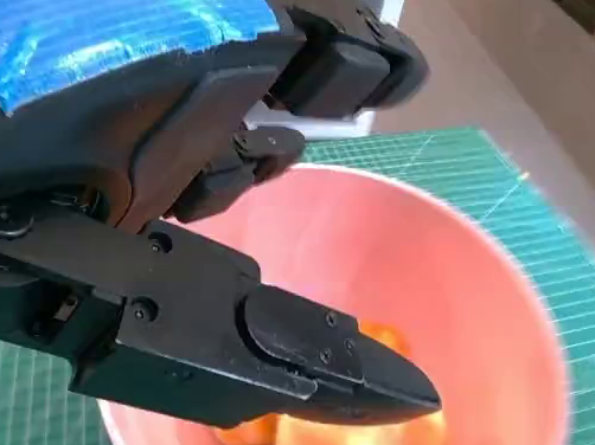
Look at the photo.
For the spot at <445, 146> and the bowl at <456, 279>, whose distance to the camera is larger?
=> The spot at <445, 146>.
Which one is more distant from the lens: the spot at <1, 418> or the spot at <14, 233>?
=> The spot at <1, 418>.
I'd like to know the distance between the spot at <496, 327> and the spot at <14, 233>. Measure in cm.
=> 22 cm.
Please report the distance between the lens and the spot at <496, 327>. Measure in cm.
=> 23 cm.
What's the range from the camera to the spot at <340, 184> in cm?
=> 28 cm.
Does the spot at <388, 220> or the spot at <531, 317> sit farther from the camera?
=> The spot at <388, 220>.
